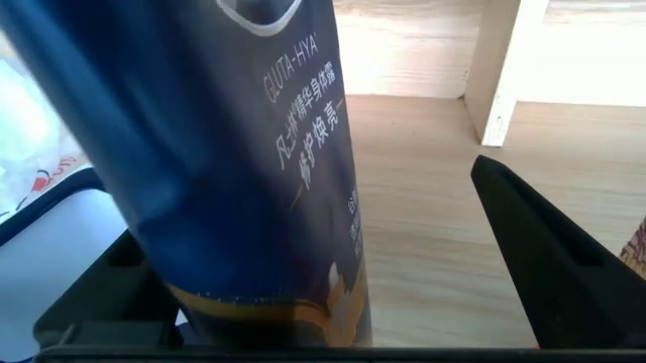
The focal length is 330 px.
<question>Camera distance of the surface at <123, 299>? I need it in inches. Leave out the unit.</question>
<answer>2.6</answer>
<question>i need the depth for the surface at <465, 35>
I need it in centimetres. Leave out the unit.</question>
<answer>32.1</answer>
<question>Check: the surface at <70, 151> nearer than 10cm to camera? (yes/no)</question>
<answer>no</answer>
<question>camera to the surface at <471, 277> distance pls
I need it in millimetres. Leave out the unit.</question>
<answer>186</answer>
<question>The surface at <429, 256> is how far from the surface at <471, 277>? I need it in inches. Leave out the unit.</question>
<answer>1.0</answer>
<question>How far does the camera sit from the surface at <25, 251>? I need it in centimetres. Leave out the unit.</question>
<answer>13.8</answer>
